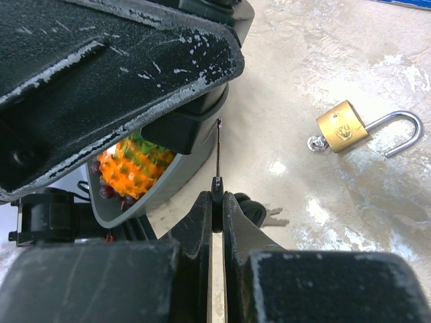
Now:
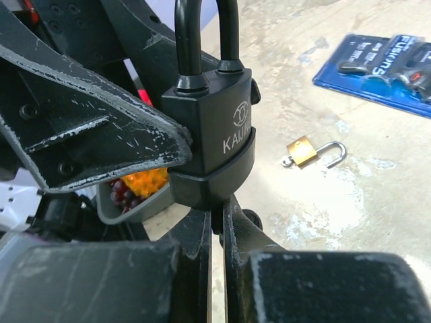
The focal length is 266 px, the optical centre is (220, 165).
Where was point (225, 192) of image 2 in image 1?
moved
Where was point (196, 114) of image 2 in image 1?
moved
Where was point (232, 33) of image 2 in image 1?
out of view
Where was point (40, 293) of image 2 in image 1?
on the gripper
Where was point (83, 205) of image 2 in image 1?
[76, 200]
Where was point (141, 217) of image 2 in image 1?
[140, 214]
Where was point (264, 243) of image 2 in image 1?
on the gripper
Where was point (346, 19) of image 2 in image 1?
out of view
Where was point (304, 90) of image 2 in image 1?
[345, 11]
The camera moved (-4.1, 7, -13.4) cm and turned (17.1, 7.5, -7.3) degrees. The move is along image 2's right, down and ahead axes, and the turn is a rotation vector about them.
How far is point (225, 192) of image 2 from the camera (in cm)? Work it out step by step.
Same point in image 1: it moved, so can't triangulate
Estimated depth ≈ 11.3 cm
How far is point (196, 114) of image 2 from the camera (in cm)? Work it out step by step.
Same point in image 1: it moved, so can't triangulate
Estimated depth ≈ 8.9 cm
